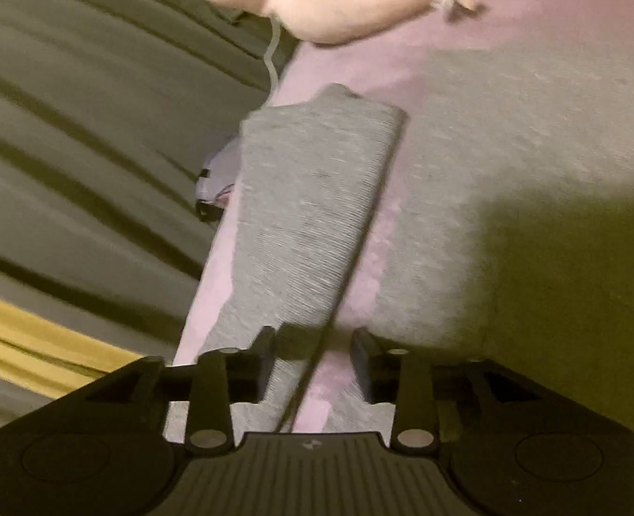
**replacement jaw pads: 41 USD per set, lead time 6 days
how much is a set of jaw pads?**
A set of jaw pads costs 41 USD.

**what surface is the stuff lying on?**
a pink cloth-covered surface

**nearer the camera? the surface at (x=140, y=235) or the point at (x=309, y=216)**
point at (x=309, y=216)

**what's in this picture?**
A black two-jaw gripper is pointed at grey fabric, including a long folded strip, lying on a pink cloth, with greenish-grey and yellow fabric off to the left.

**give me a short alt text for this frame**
Gripper view of folded grey fabric on pink cloth.

